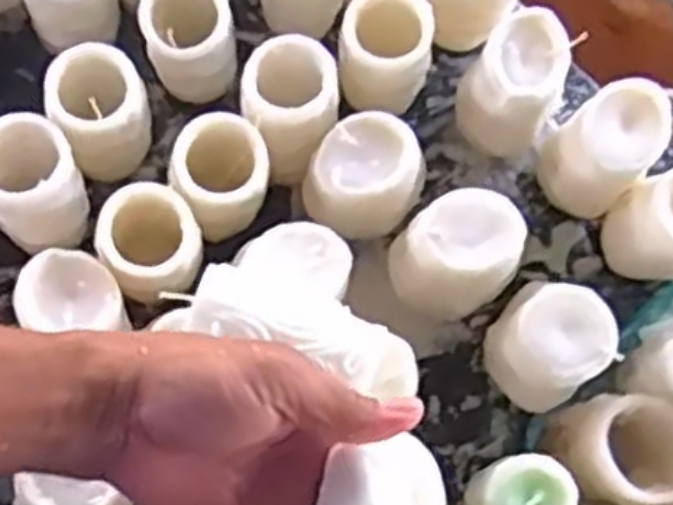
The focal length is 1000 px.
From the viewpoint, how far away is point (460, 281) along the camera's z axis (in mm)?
636

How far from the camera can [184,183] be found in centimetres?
61.9

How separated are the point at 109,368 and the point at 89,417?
0.021 metres

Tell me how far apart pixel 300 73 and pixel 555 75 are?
6.54 inches

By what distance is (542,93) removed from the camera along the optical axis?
0.656 metres

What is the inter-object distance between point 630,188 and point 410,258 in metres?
0.158

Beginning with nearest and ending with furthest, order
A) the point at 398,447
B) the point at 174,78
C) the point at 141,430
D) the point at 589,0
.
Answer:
the point at 141,430 < the point at 398,447 < the point at 174,78 < the point at 589,0

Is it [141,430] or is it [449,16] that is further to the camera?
[449,16]

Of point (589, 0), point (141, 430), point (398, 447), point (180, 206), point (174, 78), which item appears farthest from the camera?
point (589, 0)

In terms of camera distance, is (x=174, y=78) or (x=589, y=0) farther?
(x=589, y=0)

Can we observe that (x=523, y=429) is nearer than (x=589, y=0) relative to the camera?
Yes

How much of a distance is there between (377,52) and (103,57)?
17.9cm

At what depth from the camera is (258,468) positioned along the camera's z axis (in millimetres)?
427

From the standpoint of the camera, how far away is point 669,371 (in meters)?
0.634

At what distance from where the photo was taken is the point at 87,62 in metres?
0.628

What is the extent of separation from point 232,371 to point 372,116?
288 millimetres

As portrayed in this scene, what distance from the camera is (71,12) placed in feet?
2.165

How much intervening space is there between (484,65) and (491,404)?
0.234m

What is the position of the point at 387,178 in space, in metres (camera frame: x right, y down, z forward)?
(0.032, -0.047, 0.635)

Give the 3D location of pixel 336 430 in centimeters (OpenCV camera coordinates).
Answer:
(0.0, 7.0, 39.5)

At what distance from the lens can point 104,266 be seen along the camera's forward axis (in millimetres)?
605

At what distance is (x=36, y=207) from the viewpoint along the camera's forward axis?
614mm

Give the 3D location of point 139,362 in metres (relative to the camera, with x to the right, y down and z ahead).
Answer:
(-0.079, 0.044, 0.399)
